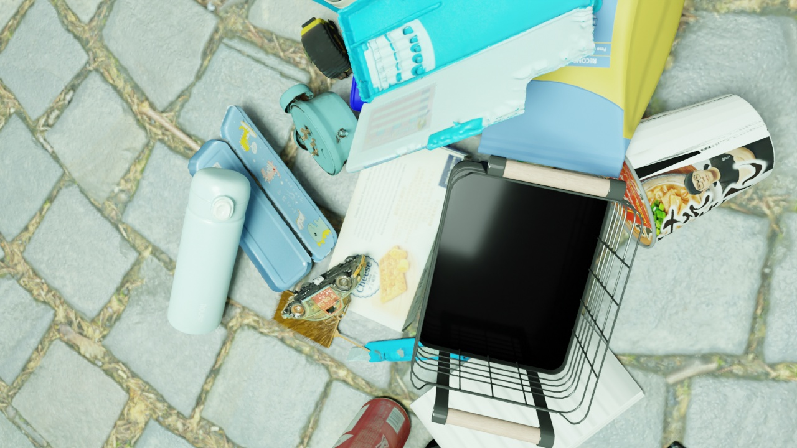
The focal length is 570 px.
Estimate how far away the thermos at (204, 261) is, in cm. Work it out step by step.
Edges: (224, 168), (191, 334)
Physical span across the view ~ 19.9 cm
Apparent span = sqrt((224 - 191)**2 + (334 - 168)**2) = 169 px
Distance from the camera = focal length * physical span / apparent span = 570 * 19.9 / 169 = 67.1 cm
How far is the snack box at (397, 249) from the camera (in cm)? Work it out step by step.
Edges: (439, 148), (384, 326)
Physical span across the view ~ 20.9 cm
Apparent span = sqrt((439 - 384)**2 + (326 - 148)**2) = 186 px
Distance from the camera = focal length * physical span / apparent span = 570 * 20.9 / 186 = 64.0 cm
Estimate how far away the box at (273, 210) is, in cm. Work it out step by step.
Edges: (208, 140), (306, 275)
Physical span across the view ~ 19.8 cm
Apparent span = sqrt((306 - 208)**2 + (275 - 140)**2) = 167 px
Distance from the camera = focal length * physical span / apparent span = 570 * 19.8 / 167 = 67.6 cm
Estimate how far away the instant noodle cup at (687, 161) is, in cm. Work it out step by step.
Edges: (627, 220), (769, 134)
Physical span across the view ~ 15.7 cm
Apparent span = sqrt((769 - 627)**2 + (220 - 134)**2) = 166 px
Distance from the camera = focal length * physical span / apparent span = 570 * 15.7 / 166 = 53.9 cm
